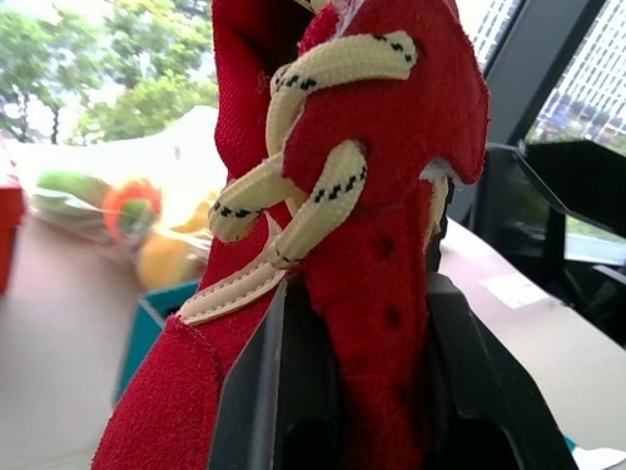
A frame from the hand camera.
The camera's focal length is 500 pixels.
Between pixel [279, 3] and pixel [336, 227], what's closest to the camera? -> pixel [336, 227]
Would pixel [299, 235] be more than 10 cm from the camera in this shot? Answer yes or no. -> no
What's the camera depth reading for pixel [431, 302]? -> 7.4 cm
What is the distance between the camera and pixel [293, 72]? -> 6.7 cm
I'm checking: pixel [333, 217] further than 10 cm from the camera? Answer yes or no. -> no
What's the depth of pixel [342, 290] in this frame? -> 6.5 cm
